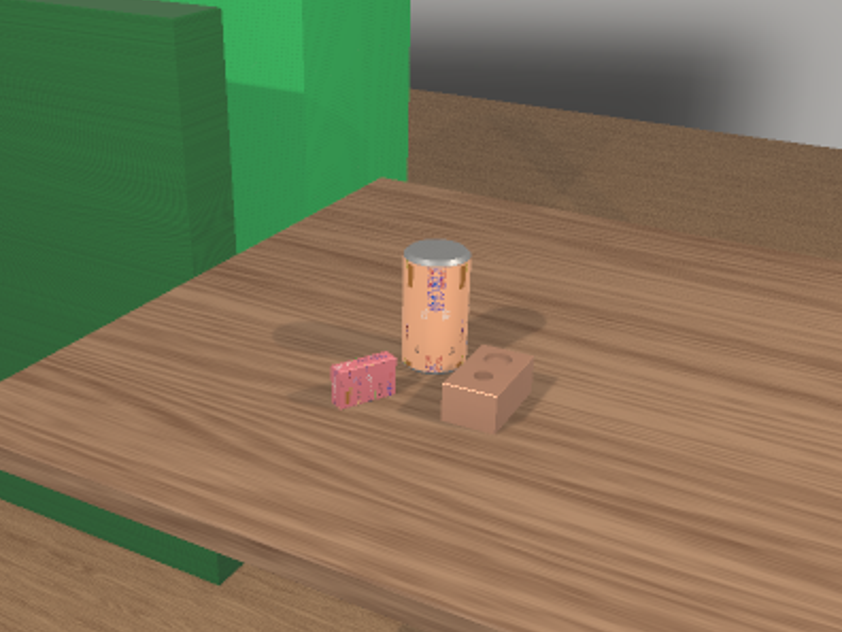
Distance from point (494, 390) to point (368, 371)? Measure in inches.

4.9 inches

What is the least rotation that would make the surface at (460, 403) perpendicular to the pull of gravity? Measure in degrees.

90 deg

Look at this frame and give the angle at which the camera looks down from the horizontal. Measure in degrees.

25 deg

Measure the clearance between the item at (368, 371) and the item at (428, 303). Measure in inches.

1.6 inches

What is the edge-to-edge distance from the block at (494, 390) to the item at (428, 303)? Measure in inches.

1.1 inches

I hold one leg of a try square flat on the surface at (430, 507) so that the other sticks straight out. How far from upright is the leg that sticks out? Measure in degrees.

0 deg

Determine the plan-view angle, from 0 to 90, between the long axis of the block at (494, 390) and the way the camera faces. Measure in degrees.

25 deg

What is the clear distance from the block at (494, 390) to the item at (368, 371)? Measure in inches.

2.4 inches

